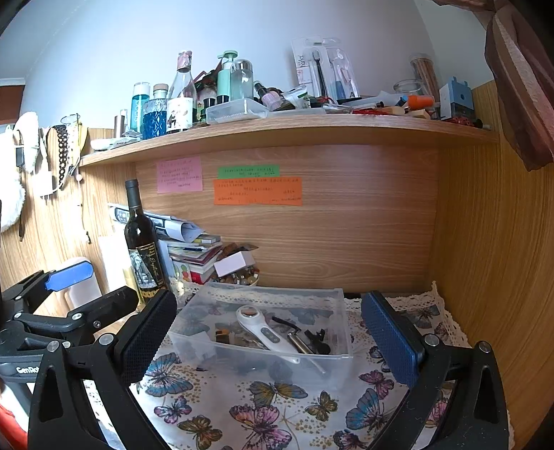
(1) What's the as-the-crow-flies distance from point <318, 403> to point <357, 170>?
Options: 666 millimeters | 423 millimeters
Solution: 423 millimeters
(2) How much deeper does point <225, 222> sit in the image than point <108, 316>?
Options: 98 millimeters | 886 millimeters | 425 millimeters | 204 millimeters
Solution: 425 millimeters
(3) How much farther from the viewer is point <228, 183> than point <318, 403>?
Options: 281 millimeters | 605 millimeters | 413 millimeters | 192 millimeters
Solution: 281 millimeters
